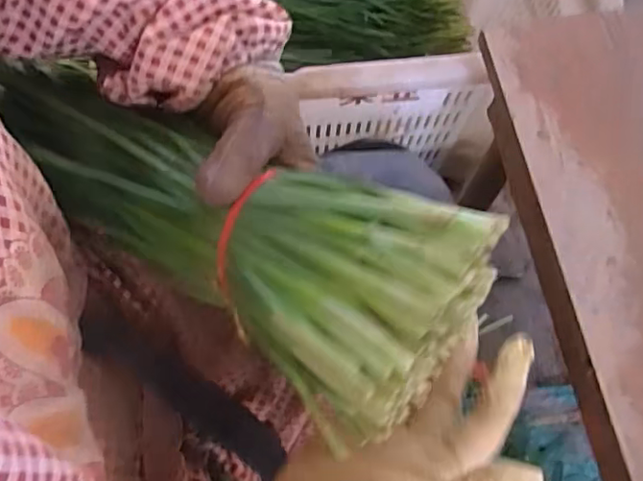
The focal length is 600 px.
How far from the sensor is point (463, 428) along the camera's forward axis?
1.005 feet

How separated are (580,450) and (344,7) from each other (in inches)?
24.68

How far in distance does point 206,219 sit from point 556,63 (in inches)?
12.64

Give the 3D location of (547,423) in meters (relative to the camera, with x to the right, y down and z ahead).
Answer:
(0.278, 0.226, 0.746)

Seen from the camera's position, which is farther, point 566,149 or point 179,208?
point 566,149

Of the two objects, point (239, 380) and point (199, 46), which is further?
point (239, 380)

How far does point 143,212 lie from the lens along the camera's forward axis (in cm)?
32.0

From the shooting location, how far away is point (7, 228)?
0.746ft

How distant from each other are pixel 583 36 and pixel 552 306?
8.41 inches

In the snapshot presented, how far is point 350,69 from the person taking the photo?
52.9 cm

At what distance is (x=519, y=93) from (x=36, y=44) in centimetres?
33.7

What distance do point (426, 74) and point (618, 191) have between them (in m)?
0.191

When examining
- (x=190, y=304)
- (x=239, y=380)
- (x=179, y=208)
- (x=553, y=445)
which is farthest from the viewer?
(x=553, y=445)

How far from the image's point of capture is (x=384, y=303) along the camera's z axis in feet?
0.811

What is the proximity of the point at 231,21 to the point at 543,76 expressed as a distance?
10.39 inches

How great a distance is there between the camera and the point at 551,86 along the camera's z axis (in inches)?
18.21

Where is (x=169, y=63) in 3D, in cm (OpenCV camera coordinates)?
(-8.1, -9.4, 31.3)

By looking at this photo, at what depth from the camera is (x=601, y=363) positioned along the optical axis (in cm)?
39.2

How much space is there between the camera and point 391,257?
0.250 metres

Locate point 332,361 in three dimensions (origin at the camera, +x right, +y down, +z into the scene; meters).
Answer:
(0.004, 0.049, 0.245)

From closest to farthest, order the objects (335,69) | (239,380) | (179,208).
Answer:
1. (179,208)
2. (239,380)
3. (335,69)

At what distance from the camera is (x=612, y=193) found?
1.424 feet
